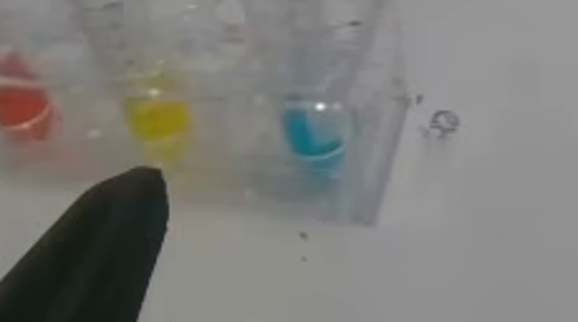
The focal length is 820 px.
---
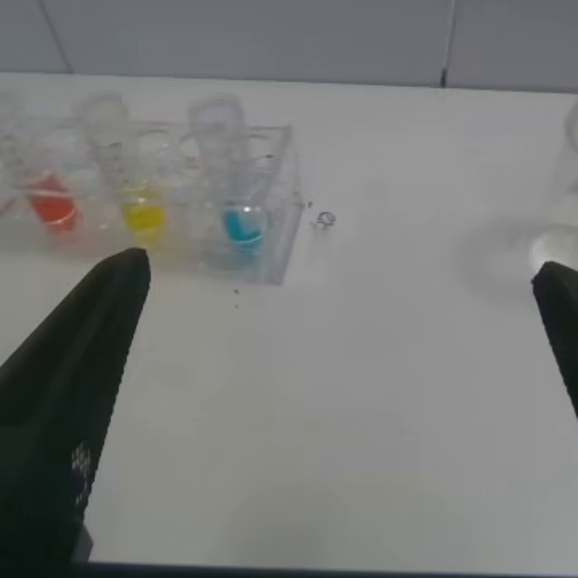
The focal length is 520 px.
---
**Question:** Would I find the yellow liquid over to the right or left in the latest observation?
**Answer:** left

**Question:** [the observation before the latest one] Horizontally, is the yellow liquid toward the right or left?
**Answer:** left

